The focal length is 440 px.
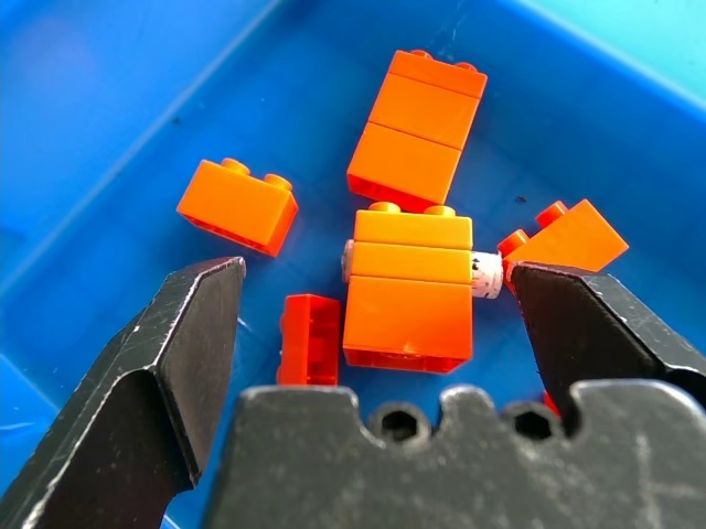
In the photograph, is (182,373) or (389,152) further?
(389,152)

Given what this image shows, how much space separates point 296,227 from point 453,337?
0.07m

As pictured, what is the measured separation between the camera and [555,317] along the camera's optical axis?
0.09 meters

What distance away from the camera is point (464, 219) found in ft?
0.38

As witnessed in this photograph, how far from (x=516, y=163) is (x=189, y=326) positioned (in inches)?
4.85

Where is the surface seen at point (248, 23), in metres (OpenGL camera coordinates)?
(-0.037, 0.092, -0.164)

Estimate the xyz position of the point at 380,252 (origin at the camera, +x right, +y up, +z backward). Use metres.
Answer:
(0.008, 0.003, -0.113)

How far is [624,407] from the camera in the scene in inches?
2.05

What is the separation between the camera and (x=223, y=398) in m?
0.08

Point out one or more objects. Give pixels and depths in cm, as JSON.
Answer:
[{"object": "battery", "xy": [481, 272], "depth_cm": 12.5}]

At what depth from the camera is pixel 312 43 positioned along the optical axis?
6.41 inches

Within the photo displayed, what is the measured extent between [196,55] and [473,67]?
100mm

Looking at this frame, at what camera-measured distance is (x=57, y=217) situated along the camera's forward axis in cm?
14.3

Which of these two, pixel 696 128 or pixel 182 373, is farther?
pixel 696 128

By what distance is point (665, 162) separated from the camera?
0.14 metres

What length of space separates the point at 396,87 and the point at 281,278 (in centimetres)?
7.1

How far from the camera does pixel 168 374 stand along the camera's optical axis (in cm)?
6.1

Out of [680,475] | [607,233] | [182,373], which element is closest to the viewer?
[680,475]
